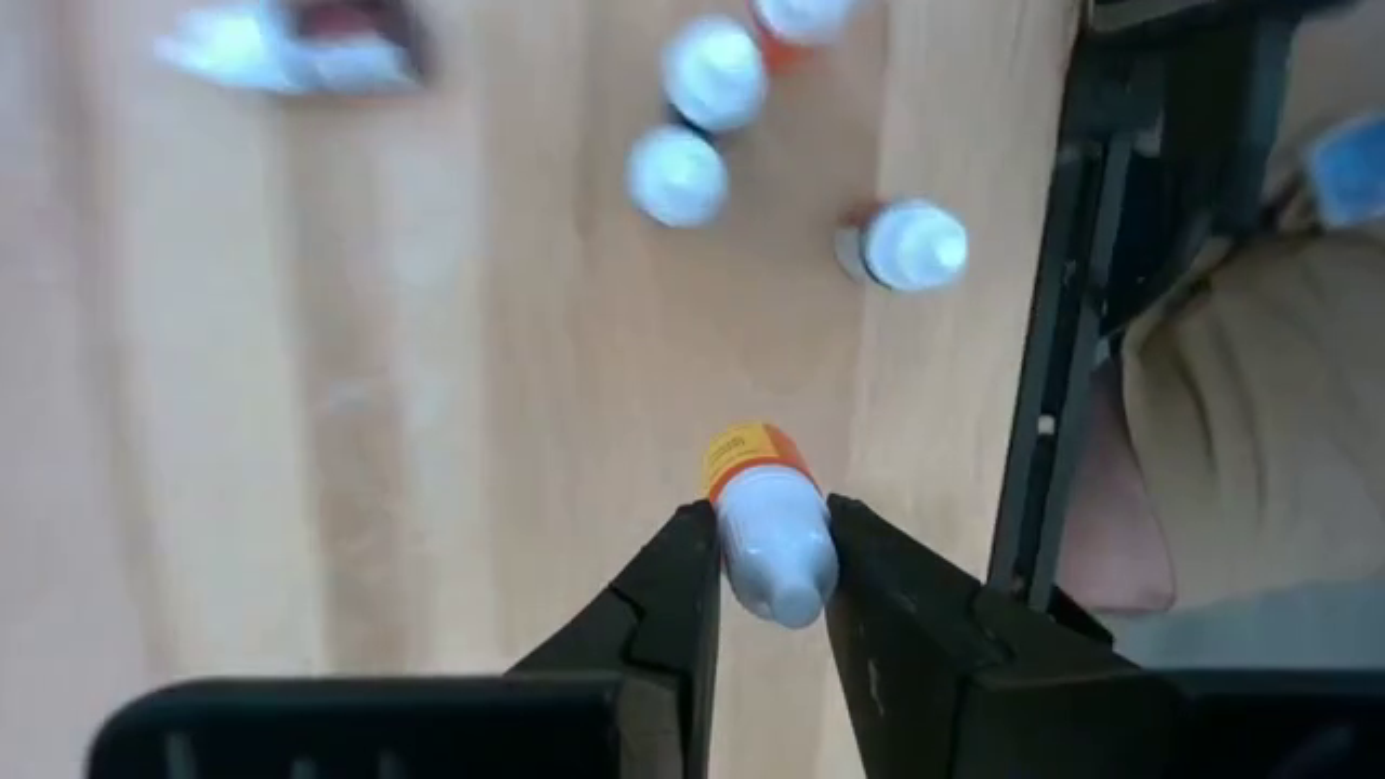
- the small orange-labelled vial_width: 0.015 m.
- estimated depth of the small orange-labelled vial: 0.089 m.
